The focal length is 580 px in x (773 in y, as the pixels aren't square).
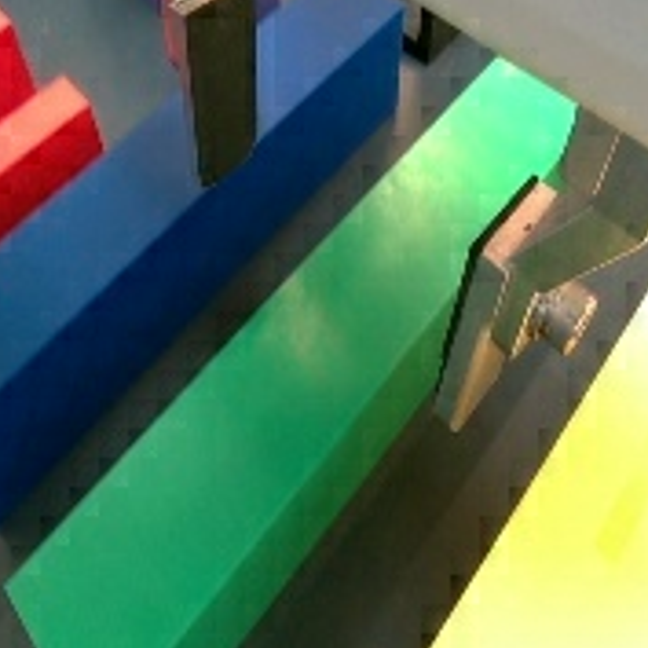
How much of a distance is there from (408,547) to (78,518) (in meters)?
0.091

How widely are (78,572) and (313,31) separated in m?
0.165

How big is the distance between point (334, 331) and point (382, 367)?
15 millimetres

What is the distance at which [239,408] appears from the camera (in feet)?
0.482

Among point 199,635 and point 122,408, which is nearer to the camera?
point 199,635

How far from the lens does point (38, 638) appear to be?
12.0 centimetres

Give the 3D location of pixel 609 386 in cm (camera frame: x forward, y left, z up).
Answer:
(12.9, -6.3, -1.0)

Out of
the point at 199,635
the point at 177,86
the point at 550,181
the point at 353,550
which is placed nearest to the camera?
the point at 199,635

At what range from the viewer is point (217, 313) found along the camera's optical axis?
207mm

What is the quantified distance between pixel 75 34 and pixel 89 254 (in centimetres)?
16.0

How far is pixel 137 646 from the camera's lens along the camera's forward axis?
4.71 inches

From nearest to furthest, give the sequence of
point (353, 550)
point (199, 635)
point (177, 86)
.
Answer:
point (199, 635) → point (353, 550) → point (177, 86)

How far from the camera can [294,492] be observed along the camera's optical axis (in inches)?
5.38

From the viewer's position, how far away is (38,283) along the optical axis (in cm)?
16.7

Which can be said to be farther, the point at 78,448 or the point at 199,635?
the point at 78,448

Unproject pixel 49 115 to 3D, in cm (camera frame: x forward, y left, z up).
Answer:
(21.4, 10.3, 5.9)

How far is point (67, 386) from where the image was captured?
0.560 feet

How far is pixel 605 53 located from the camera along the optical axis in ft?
0.187

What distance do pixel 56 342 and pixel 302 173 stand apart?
10.3 centimetres

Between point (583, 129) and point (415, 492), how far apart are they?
0.342 feet

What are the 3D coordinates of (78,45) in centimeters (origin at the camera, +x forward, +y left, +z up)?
(28.5, 12.2, 10.4)

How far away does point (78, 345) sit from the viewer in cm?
16.7

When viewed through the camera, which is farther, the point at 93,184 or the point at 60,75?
the point at 60,75
